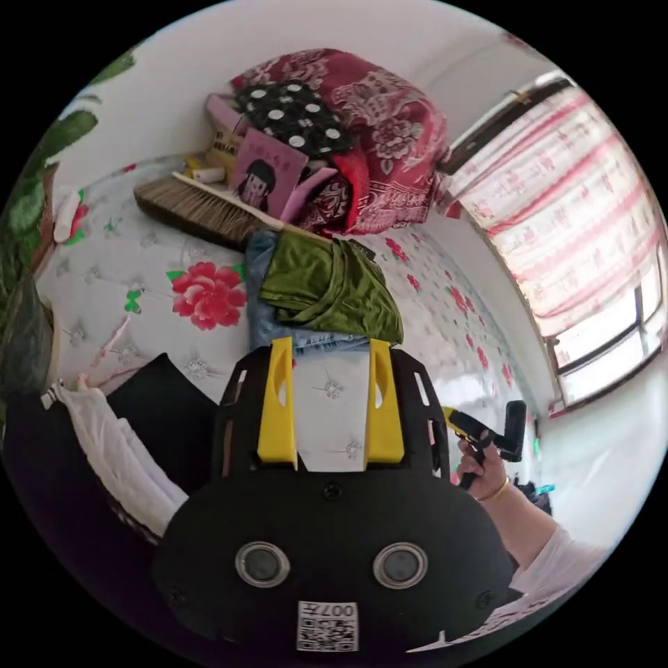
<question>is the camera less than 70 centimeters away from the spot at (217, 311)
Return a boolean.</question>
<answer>True</answer>
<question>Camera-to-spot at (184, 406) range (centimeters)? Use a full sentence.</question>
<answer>By my estimate, the spot at (184, 406) is 21.2 centimeters from the camera.</answer>
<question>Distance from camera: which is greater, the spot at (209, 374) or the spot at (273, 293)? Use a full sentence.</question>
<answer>Of the spot at (209, 374) and the spot at (273, 293), the one with the larger depth is the spot at (273, 293).</answer>
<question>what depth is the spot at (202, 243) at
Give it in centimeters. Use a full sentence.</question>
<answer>The range from the camera to the spot at (202, 243) is 34.3 centimeters.</answer>
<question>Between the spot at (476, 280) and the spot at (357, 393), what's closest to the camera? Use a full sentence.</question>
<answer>Of the spot at (357, 393) and the spot at (476, 280), the one nearer the lens is the spot at (357, 393).</answer>
